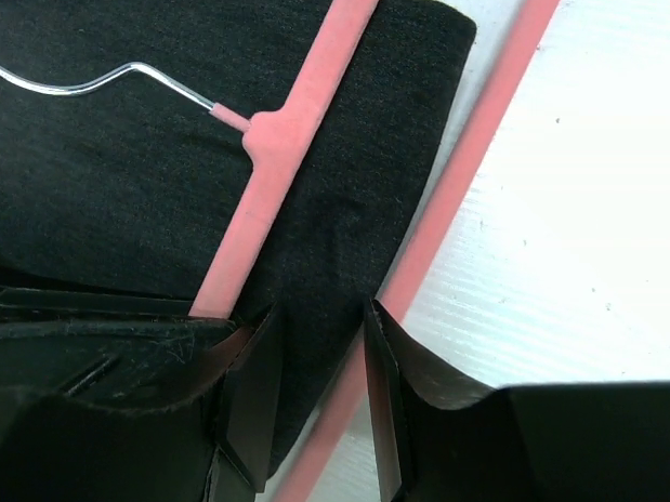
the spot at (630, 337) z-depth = 13.8 cm
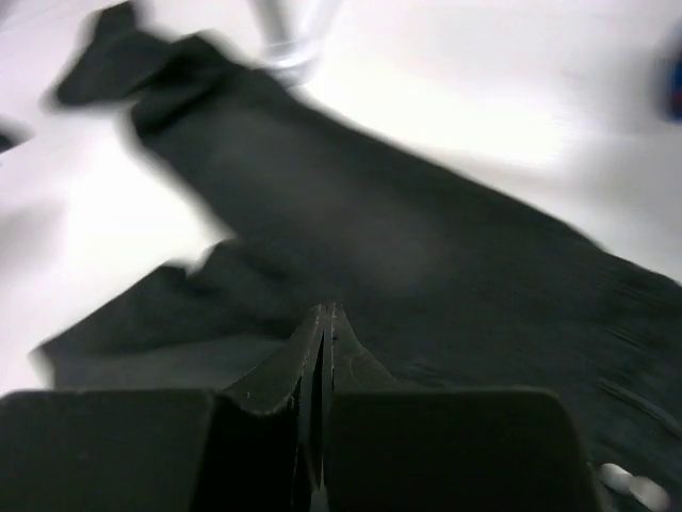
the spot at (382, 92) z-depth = 45.7 cm
